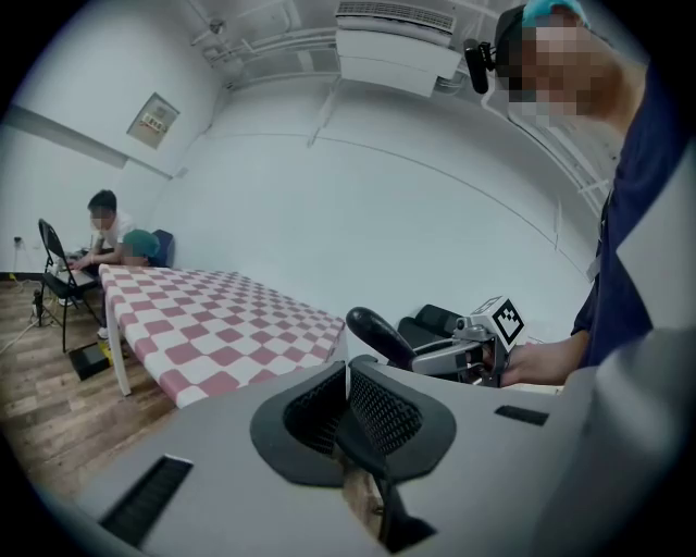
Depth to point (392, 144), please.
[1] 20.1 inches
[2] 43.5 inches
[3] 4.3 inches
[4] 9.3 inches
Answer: [2] 43.5 inches
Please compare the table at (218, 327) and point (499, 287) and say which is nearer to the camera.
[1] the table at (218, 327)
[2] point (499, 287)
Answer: [1] the table at (218, 327)
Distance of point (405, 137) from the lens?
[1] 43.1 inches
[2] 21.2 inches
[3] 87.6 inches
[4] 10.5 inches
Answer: [1] 43.1 inches
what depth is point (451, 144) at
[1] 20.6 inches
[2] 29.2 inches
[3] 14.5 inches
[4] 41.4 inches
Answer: [4] 41.4 inches
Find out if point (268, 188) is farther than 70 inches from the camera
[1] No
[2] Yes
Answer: [1] No
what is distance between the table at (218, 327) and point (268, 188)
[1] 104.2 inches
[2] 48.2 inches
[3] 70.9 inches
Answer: [2] 48.2 inches
